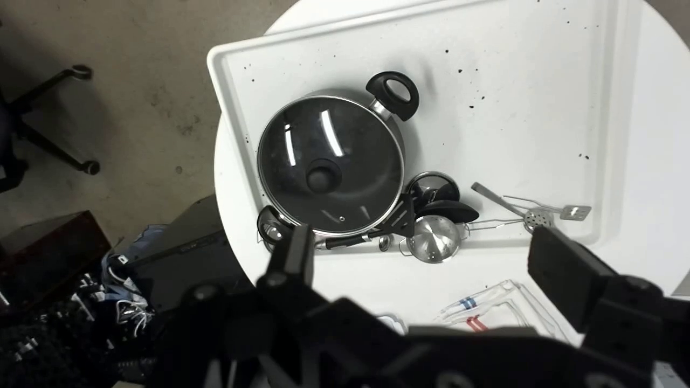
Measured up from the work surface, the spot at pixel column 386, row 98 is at 4 inches.
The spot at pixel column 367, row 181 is 3 inches above the work surface.
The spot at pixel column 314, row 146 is 4 inches above the work surface.
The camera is 27 inches above the work surface.
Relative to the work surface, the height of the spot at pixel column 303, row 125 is 4 inches.
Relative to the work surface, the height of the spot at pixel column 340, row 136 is 4 inches.
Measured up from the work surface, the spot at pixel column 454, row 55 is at 0 inches.
